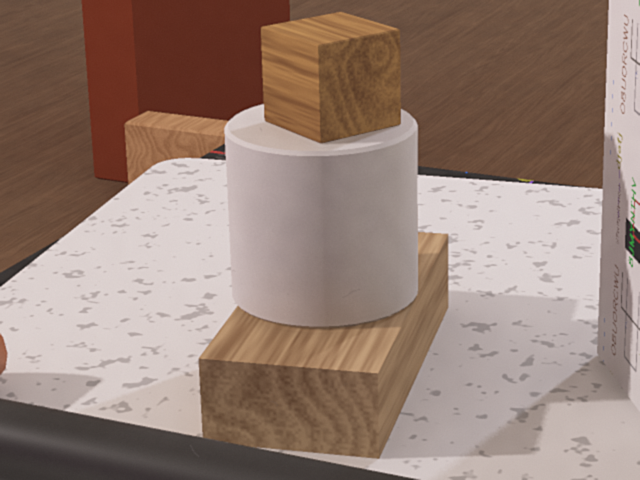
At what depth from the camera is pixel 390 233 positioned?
56.3 cm

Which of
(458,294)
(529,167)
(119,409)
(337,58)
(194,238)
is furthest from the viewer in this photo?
(529,167)

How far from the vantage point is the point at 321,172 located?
54.7 cm

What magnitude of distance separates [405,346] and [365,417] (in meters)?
0.043

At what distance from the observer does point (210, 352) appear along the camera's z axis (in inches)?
21.71

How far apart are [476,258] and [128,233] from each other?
0.149 metres

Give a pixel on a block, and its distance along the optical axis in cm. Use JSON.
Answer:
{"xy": [322, 373], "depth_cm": 53.9}

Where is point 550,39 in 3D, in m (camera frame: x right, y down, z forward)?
(0.499, -0.434, 3.793)

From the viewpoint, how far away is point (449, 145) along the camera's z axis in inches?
122.26

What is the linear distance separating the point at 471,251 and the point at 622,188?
14.7 cm

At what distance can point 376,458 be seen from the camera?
54.4cm

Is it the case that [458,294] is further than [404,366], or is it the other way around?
[458,294]

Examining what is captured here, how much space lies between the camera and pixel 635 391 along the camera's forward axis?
57.1 centimetres

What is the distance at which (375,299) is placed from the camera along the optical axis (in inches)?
22.32

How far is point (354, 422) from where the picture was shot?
1.778 feet

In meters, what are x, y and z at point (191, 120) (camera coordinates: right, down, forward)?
(-0.189, -0.176, 2.581)

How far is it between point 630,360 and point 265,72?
15.2 cm

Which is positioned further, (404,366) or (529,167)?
(529,167)
